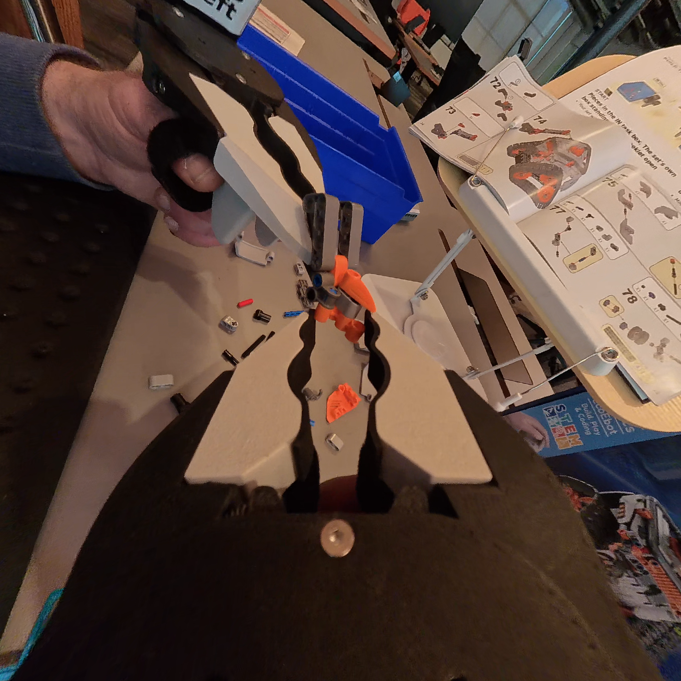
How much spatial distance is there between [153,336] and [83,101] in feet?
0.49

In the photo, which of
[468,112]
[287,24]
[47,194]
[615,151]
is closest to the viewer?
[47,194]

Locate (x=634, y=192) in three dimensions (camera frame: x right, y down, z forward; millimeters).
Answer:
(263, -132, 255)

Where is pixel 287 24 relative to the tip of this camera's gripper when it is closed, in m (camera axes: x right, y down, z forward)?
(-0.176, -1.022, 0.785)

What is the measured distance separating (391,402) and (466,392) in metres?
0.02

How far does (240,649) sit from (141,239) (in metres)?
0.29

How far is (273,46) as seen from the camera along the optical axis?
398mm

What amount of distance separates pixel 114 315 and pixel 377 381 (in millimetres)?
211

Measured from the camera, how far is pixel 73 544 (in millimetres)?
155

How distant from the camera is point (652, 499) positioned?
0.25 meters

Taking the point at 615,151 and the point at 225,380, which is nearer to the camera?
the point at 225,380

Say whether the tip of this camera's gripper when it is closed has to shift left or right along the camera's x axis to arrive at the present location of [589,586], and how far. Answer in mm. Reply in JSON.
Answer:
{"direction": "right", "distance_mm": 41}

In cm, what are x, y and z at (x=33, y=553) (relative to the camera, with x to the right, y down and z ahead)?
(-15.7, 10.9, 14.7)

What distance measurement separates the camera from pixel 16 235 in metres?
0.19

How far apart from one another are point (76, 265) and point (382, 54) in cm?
191.7

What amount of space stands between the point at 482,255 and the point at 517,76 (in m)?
0.45

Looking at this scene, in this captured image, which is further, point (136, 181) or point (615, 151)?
point (615, 151)

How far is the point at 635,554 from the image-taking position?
0.826 ft

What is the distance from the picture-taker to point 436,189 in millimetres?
820

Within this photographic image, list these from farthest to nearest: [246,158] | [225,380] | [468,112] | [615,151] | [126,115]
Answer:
[468,112], [615,151], [126,115], [246,158], [225,380]

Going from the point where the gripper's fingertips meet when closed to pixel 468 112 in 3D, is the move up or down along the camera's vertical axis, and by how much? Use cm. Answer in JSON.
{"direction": "up", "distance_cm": 23.8}

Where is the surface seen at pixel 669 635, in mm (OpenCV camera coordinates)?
(259, 232, 225)

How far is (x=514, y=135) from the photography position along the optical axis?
287 mm

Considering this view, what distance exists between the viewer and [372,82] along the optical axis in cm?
126.2

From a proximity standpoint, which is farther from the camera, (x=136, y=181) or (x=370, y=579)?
(x=136, y=181)

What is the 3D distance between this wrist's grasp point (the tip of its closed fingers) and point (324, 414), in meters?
0.15

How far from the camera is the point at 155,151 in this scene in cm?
14.4
